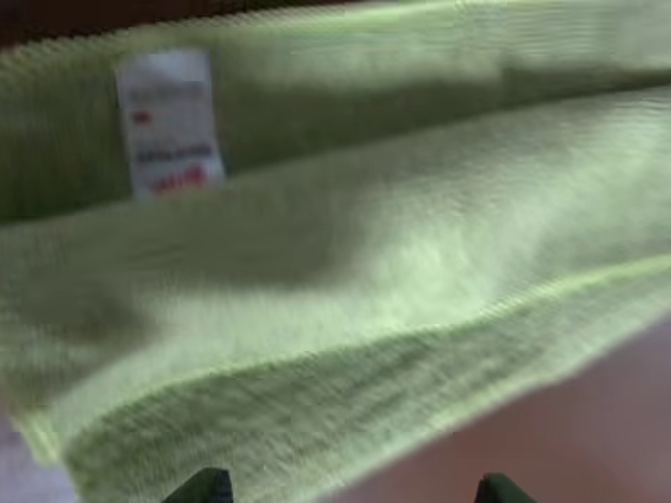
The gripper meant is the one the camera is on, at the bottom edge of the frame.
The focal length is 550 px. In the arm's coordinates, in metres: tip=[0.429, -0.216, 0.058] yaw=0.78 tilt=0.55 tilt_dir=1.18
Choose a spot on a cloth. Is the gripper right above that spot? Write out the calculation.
Cloth: pixel (516, 162)
Where the gripper would land: (254, 404)
Error right in the picture ≈ 0.070 m
Error up in the picture ≈ 0.057 m
Picture right, in the arm's axes = (cos(yaw), sin(yaw)) = (cos(0.78), sin(0.78)) = (0.711, 0.703)
Picture up, in the arm's axes = (-sin(yaw), cos(yaw)) = (-0.703, 0.711)
Move = error right × picture right + error up × picture up = 0.070 × (0.711, 0.703) + 0.057 × (-0.703, 0.711) = (0.010, 0.090) m
New position = tip + move = (0.429, -0.216) + (0.010, 0.090) = (0.439, -0.126) m
Distance to move = √(0.010² + 0.090²) = 0.091 m
Lined up (within 0.02 m)? 0.091 ≥ 0.02, so no
